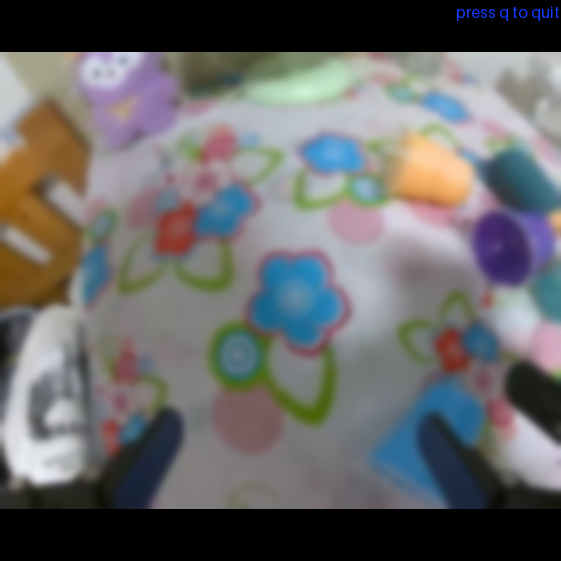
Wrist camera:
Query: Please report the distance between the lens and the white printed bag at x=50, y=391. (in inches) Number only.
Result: 13.7
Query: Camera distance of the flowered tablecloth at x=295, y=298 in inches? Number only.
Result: 10.1
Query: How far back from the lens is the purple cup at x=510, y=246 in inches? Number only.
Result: 8.1
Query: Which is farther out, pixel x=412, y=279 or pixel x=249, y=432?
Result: pixel x=412, y=279
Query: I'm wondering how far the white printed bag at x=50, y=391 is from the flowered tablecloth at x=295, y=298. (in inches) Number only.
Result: 16.4
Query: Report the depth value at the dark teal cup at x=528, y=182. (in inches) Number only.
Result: 8.8
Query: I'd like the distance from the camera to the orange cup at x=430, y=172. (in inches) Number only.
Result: 9.2
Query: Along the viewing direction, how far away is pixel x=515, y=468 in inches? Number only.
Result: 6.4
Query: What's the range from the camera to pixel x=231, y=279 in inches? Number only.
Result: 10.7
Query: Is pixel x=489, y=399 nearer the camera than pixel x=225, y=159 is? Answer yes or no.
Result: Yes.
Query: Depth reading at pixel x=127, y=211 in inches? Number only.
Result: 13.2
